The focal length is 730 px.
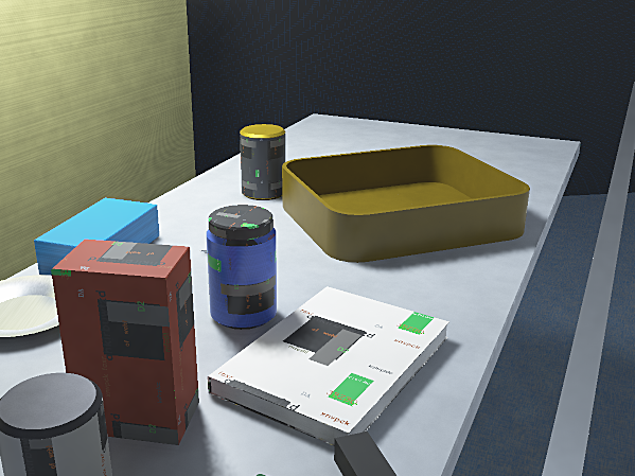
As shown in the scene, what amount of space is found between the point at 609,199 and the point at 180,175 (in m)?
1.254

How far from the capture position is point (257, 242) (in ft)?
2.499

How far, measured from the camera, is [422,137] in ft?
5.057

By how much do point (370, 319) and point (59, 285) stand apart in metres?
0.345

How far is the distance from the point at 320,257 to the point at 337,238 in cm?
3.9

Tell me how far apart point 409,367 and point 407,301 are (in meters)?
0.165

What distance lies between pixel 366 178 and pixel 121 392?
700 millimetres

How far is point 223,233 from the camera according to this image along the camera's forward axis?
757 mm

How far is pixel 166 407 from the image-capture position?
60.4cm

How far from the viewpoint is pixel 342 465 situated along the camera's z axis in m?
0.588

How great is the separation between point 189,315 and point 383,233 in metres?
0.398

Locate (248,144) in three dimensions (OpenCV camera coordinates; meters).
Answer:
(-0.109, -0.148, 1.145)

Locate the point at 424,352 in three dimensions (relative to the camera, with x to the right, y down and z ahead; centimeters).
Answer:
(10.8, 11.6, 74.2)

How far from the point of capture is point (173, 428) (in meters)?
0.612

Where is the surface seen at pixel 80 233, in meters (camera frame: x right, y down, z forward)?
(-0.306, -0.006, 0.917)

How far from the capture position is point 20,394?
19.58 inches

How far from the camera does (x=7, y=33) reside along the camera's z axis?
1274 millimetres

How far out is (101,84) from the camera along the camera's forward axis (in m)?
1.530
